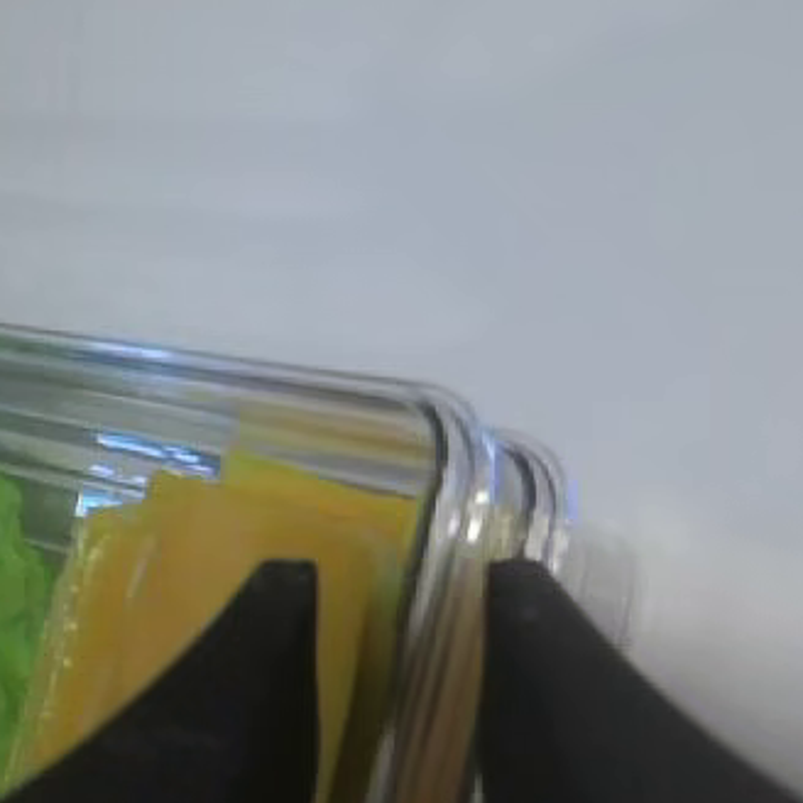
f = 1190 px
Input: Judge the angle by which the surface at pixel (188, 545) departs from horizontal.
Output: around 16 degrees
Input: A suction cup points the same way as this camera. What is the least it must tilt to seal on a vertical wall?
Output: around 57 degrees
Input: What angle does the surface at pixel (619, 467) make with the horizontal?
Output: around 0 degrees
